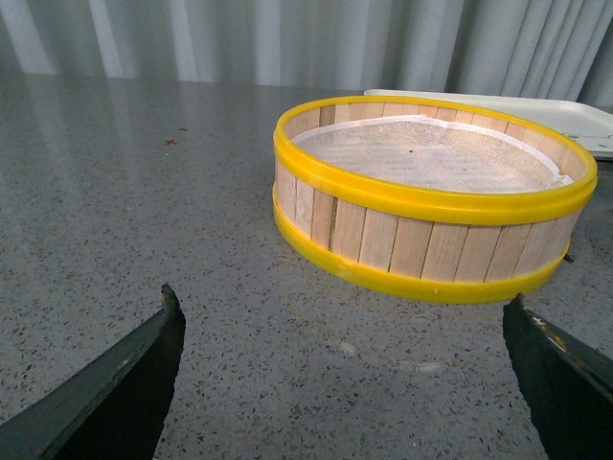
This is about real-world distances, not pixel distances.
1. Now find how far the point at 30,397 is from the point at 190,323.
The distance is about 70 millimetres.
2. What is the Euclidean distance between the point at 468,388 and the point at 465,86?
700 millimetres
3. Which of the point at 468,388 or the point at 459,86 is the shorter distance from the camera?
Looks like the point at 468,388.
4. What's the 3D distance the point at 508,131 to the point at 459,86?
Straight line: 465 millimetres.
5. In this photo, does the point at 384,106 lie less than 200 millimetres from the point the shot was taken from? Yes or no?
no
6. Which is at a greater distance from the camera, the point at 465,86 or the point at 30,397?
The point at 465,86 is farther.
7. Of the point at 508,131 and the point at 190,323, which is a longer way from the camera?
The point at 508,131 is further.
